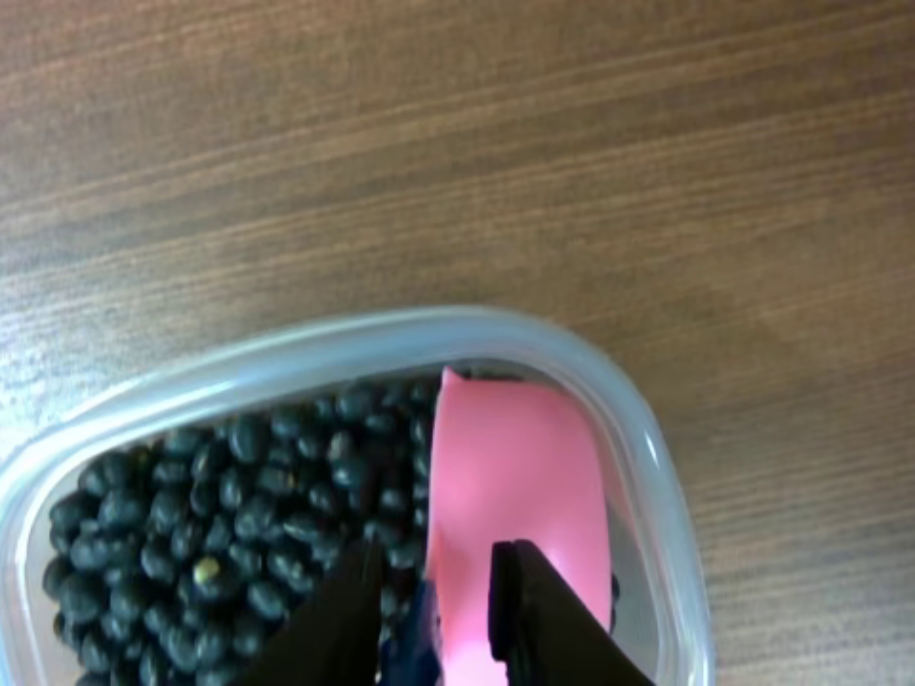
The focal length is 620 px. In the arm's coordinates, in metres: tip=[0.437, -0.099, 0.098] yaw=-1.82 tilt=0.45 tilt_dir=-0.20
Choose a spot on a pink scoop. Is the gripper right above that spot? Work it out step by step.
Pink scoop: pixel (517, 488)
Going straight down, the gripper lands at: (449, 515)
Gap right in the picture ~ 0.014 m
Gap up in the picture ~ 0.006 m
Picture right, in the arm's axes = (cos(yaw), sin(yaw)) = (cos(-1.82), sin(-1.82)) = (-0.247, -0.969)
Picture up, in the arm's axes = (-sin(yaw), cos(yaw)) = (0.969, -0.247)
Move = gap right * picture right + gap up * picture up = 0.014 * (-0.247, -0.969) + 0.006 * (0.969, -0.247) = (0.002, -0.015) m
New position = tip + move = (0.437, -0.099) + (0.002, -0.015) = (0.439, -0.114) m
Length of the move = sqrt(0.002**2 + (-0.015)**2) = 0.015 m
Lined up (within 0.02 m)? 0.015 < 0.02, so yes
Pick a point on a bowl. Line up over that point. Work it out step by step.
Bowl: pixel (302, 361)
Going straight down, the gripper lands at: (449, 515)
Gap right in the picture ~ -0.032 m
Gap up in the picture ~ 0.031 m
Picture right, in the arm's axes = (cos(yaw), sin(yaw)) = (cos(-1.82), sin(-1.82)) = (-0.247, -0.969)
Picture up, in the arm's axes = (-sin(yaw), cos(yaw)) = (0.969, -0.247)
Move = gap right * picture right + gap up * picture up = -0.032 * (-0.247, -0.969) + 0.031 * (0.969, -0.247) = (0.038, 0.023) m
New position = tip + move = (0.437, -0.099) + (0.038, 0.023) = (0.475, -0.076) m
Length of the move = sqrt(0.038**2 + 0.023**2) = 0.044 m
Lined up already (within 0.02 m)? 0.044 >= 0.02, so no
